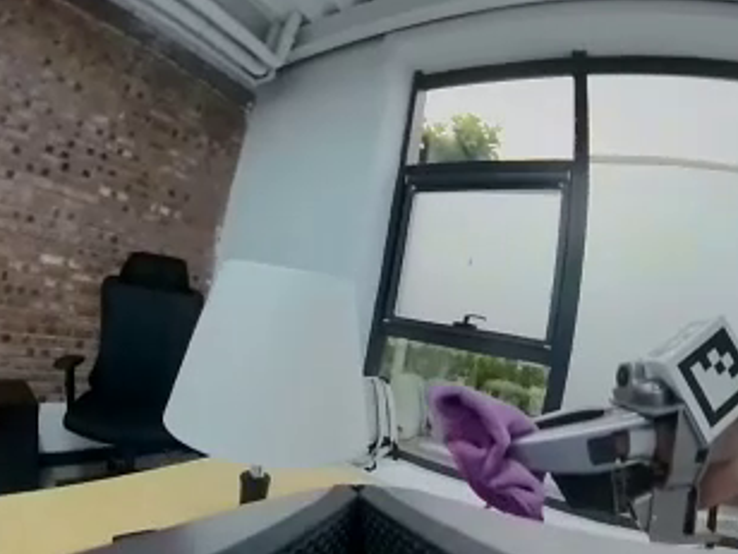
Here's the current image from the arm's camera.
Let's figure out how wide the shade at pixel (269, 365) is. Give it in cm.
Around 17.5 centimeters, I'd say.
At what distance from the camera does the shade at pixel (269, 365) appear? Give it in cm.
Close to 30.5 centimeters.
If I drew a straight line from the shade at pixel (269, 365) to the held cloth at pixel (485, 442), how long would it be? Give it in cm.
Roughly 18.3 centimeters in a straight line.
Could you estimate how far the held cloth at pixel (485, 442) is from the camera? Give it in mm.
About 220 millimeters from the camera.
